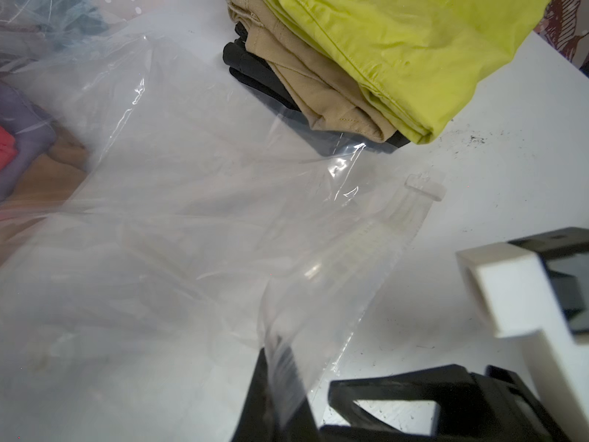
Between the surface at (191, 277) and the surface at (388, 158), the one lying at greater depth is the surface at (388, 158).
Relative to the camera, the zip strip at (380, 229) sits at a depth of 291 mm.
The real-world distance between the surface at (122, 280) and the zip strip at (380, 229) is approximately 293 mm.
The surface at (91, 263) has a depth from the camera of 262 mm.
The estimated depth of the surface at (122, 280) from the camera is 259 mm.
